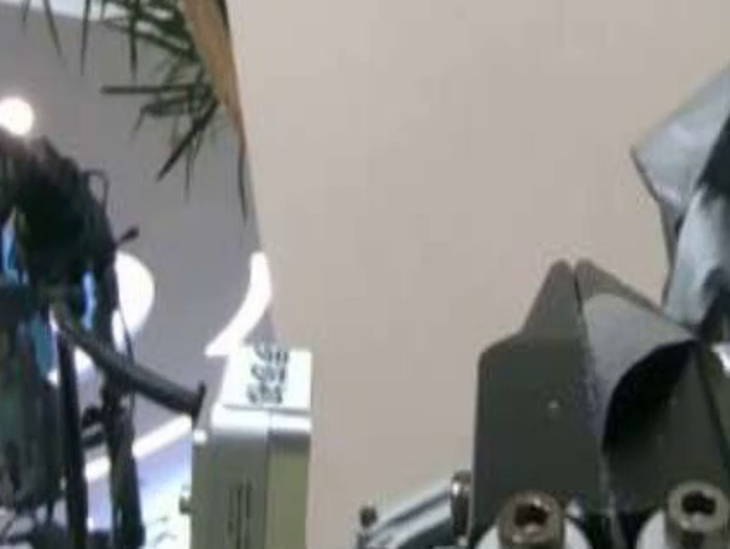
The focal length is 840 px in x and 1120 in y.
**Question:** At what distance from the camera does the point at <428, 189> appear (centimetres)? Digits only.
**Answer:** 59.1

**Question:** The point at <622, 413> and the point at <642, 227>: how much farther off is the second one (centimetres)? Digits only.
**Answer:** 31.1

**Question:** Find the distance between the point at <340, 418> and the camera. (in centimetres) Digits only.
**Answer:** 68.9

**Question:** Which is further into the scene, the point at <434, 75> or the point at <344, 237>?
**Answer:** point at <344, 237>

**Question:** What's the depth to the point at <62, 183> (centimetres)? Digits only.
**Answer:** 126.7

**Question:** Length of the straight line joining the point at <428, 189> and the point at <344, 237> (centimetres)? Digits only.
**Answer:** 11.6

**Question:** Could you work out the distance between the point at <642, 227> and the point at <62, 183> (centimetres)? Digits only.
**Answer:** 101.6

